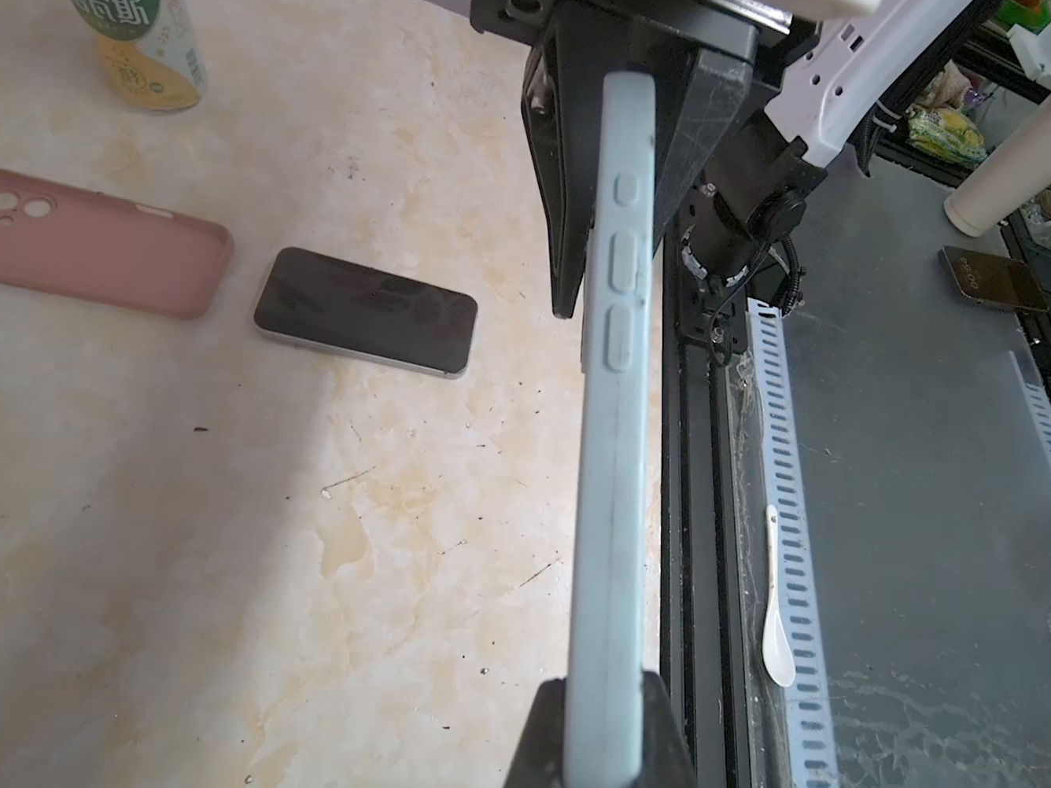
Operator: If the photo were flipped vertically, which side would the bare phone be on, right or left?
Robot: left
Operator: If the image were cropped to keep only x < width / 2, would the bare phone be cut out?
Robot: no
